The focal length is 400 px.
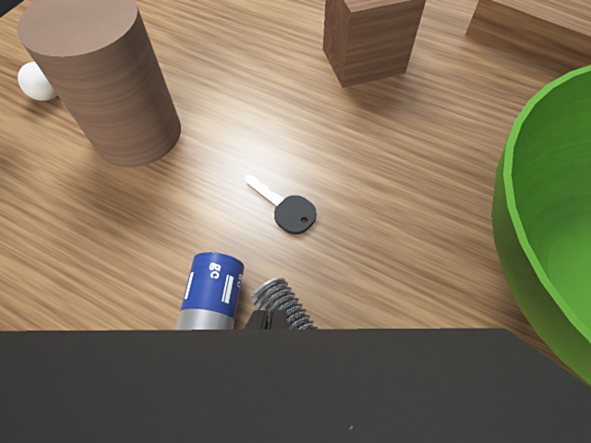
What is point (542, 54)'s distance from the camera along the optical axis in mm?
286

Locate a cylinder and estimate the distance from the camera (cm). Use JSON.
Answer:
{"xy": [104, 76], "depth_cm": 19.3}

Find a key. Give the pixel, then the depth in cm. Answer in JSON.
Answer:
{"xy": [287, 209], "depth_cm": 23.1}

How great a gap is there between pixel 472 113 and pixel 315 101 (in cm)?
10.6

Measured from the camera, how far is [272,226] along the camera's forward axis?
0.230 metres

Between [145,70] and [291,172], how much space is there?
9.7 cm

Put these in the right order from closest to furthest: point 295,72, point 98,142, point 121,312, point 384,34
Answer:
point 121,312 < point 98,142 < point 384,34 < point 295,72

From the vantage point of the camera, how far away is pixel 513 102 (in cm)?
27.5

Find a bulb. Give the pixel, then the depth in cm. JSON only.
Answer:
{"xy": [35, 83], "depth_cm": 26.1}

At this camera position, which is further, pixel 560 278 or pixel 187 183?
pixel 187 183

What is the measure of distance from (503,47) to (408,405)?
315 mm

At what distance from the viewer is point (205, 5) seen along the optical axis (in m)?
0.332

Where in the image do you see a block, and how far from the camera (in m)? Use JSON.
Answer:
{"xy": [369, 38], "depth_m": 0.254}

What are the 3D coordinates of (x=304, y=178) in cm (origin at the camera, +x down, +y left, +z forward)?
(-2.6, -0.5, 24.6)

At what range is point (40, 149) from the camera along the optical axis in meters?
0.259

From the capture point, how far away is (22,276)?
0.711ft

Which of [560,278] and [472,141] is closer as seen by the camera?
[560,278]

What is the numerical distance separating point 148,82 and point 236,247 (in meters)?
0.100

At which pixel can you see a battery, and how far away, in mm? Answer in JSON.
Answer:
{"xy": [211, 293], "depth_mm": 184}

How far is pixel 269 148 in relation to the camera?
258 millimetres

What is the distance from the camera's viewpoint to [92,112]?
210 millimetres

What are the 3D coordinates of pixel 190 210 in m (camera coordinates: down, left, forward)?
(-0.006, 0.061, 0.236)
